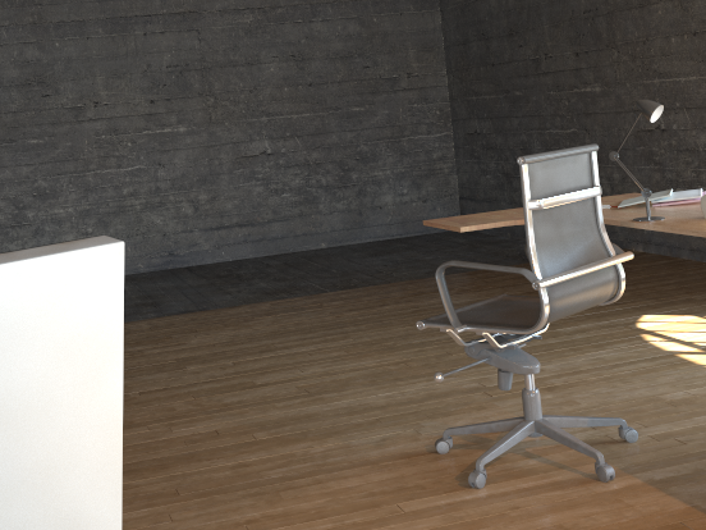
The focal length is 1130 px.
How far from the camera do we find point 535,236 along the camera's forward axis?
11.7 feet

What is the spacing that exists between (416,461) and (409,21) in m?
7.42

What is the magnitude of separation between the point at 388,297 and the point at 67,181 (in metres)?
3.97

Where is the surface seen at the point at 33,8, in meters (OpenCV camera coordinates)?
(-2.82, -2.24, 9.68)

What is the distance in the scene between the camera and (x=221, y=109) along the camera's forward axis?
10.3 metres

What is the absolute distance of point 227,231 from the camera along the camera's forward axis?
1042 cm

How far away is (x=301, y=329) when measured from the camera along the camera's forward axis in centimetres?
647

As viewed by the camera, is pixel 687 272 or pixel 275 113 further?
pixel 275 113

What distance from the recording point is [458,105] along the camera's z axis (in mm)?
10760

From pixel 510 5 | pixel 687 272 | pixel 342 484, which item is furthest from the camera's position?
pixel 510 5

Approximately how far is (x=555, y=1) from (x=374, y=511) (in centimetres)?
601

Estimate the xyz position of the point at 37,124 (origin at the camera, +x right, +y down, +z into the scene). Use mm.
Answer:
(-2779, -1221, 9807)

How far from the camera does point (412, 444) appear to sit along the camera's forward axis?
13.7 feet

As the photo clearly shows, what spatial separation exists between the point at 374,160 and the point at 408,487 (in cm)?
725

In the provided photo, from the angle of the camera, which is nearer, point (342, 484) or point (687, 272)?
point (342, 484)

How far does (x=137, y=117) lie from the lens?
1006 cm

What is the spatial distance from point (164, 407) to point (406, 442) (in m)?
1.30

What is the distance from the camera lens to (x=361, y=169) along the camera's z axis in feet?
35.3

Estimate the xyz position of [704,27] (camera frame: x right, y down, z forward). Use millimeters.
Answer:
(2189, -1471, 6962)

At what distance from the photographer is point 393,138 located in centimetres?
1083

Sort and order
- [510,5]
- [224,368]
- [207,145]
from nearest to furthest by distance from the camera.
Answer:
1. [224,368]
2. [510,5]
3. [207,145]

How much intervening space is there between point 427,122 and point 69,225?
3.52 metres

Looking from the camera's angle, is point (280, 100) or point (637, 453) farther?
point (280, 100)
